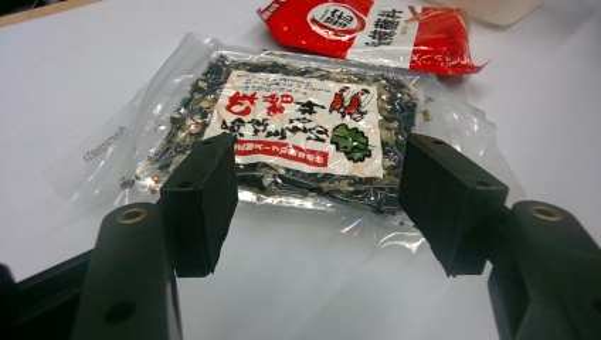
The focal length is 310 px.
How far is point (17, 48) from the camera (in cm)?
28.4
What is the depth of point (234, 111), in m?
0.22
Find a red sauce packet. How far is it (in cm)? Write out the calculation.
Pixel: (376, 31)
Endpoints: (264, 19), (468, 44)
Span in pixels = sqrt((468 - 264)^2 + (44 - 19)^2) = 206 px
Actual span ≈ 19.6 cm
Depth = focal length * actual span / span in pixels = 310 * 19.6 / 206 = 29.5 cm
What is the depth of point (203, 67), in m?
0.26
